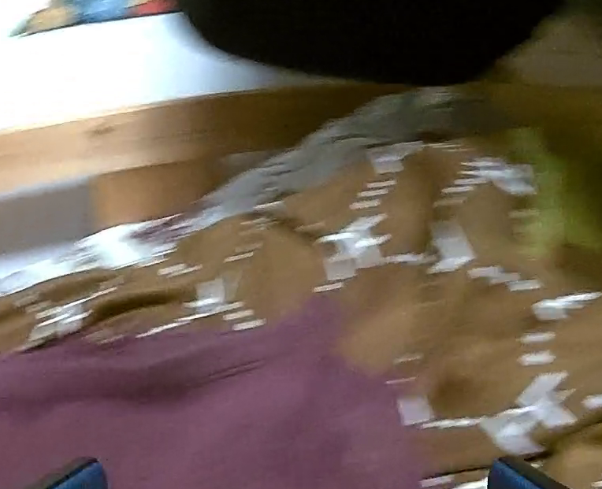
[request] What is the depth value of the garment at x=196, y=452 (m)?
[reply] 0.235 m or so.
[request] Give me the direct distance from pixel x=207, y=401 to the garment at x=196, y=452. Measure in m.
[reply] I get 0.027 m.
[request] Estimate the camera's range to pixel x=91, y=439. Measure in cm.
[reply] About 25.7 cm.
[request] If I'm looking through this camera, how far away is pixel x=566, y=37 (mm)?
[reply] Looks like 468 mm.
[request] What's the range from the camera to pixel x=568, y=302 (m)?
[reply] Looks like 0.236 m.
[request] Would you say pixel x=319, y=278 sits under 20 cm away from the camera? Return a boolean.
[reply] False
